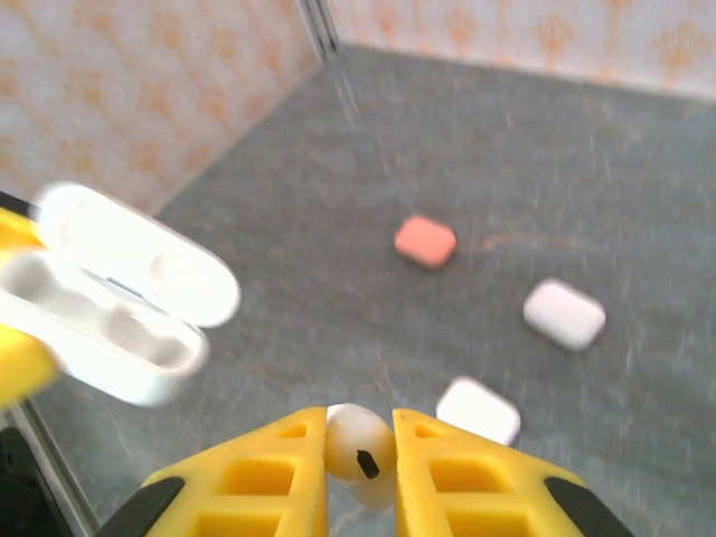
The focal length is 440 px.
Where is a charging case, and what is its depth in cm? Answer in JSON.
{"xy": [120, 291], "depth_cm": 13.0}
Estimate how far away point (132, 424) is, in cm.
43.5
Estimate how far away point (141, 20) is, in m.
0.608
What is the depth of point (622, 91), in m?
0.516
